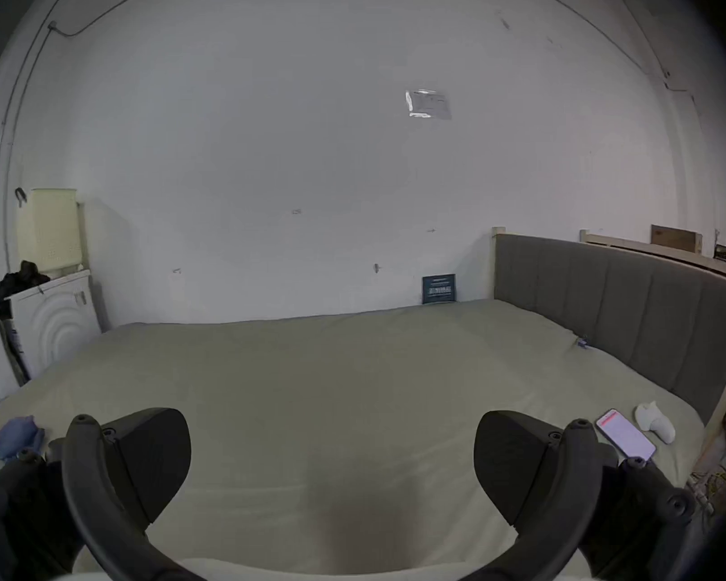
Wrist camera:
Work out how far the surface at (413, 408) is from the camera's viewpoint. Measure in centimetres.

The depth is 49.8cm.

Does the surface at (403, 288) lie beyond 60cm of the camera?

yes

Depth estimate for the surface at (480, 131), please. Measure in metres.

That's 1.074m.

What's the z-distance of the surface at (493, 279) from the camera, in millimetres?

Around 1193mm.

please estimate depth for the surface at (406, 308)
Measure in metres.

About 1.142m.

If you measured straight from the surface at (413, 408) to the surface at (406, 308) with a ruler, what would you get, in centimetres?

Somewhere around 67.0cm.

